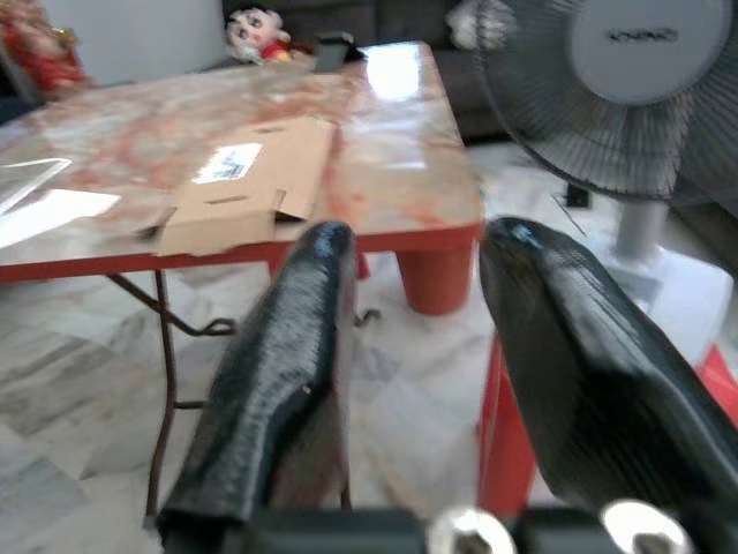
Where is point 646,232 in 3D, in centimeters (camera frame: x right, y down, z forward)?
(35.5, -5.1, 58.8)

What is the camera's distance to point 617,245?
0.640 m

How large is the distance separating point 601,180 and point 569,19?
0.517 ft

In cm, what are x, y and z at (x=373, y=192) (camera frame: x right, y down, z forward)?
(0.7, -7.1, 41.7)

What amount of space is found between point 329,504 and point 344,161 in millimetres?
438

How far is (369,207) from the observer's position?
0.394m

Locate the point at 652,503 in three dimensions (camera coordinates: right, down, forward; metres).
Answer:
(0.039, 0.031, 0.063)

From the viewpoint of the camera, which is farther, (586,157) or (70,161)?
(70,161)

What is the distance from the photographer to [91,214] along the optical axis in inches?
18.41

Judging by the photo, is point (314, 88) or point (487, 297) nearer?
point (487, 297)

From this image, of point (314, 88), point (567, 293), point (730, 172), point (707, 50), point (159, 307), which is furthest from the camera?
point (159, 307)

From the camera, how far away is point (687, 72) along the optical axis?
13.27 inches

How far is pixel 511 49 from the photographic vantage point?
1.505 ft

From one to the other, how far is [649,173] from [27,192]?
2.162 ft

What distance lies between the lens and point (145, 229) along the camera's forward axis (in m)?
0.406

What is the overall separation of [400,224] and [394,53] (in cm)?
72.0

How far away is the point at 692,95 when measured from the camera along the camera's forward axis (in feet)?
1.156

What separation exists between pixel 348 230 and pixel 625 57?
36.7cm

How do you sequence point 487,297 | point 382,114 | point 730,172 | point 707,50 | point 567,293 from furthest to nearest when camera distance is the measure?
1. point 382,114
2. point 730,172
3. point 707,50
4. point 487,297
5. point 567,293

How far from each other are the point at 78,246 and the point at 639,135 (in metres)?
0.501

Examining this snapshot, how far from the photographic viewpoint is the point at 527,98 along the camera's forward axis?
474 mm

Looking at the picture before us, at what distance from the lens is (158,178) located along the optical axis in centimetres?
52.6

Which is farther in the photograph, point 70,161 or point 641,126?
point 70,161
